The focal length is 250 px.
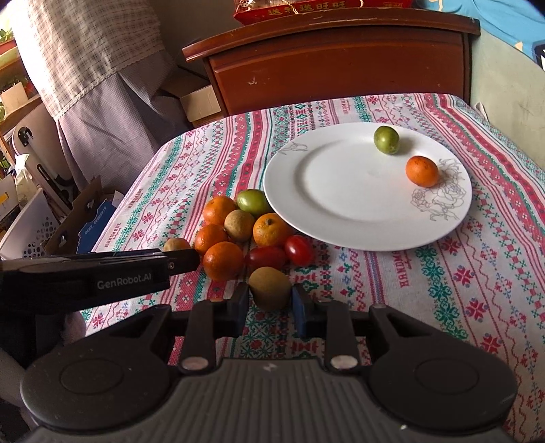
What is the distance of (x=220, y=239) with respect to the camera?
0.20m

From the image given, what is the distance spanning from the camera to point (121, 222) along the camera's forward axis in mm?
301

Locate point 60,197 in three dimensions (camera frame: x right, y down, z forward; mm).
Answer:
(-664, -102, 599)

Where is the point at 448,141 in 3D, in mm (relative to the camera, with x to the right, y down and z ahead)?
(227, -111, 248)

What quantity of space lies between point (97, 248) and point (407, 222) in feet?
1.13

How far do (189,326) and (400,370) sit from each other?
0.205 ft

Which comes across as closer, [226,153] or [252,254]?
[252,254]

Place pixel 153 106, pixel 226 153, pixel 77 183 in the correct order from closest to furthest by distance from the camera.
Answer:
1. pixel 226 153
2. pixel 153 106
3. pixel 77 183

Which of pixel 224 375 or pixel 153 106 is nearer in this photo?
pixel 224 375

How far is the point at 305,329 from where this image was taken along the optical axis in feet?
0.31

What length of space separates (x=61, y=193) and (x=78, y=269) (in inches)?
30.84

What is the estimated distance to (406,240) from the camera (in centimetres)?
16.0

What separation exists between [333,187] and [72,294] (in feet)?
0.72

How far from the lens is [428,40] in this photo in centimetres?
25.0

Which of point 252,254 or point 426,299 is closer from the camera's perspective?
point 426,299

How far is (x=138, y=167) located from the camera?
0.56 m

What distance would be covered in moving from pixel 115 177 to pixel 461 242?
0.70m

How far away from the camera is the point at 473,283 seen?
13.4 cm

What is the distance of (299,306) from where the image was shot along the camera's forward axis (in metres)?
0.11

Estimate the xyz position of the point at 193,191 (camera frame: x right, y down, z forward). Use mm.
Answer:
(-92, -46, 294)

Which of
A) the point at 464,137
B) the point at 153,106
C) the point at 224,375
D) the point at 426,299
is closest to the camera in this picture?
the point at 224,375

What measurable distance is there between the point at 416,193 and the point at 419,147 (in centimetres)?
8.1

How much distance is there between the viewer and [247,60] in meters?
0.34
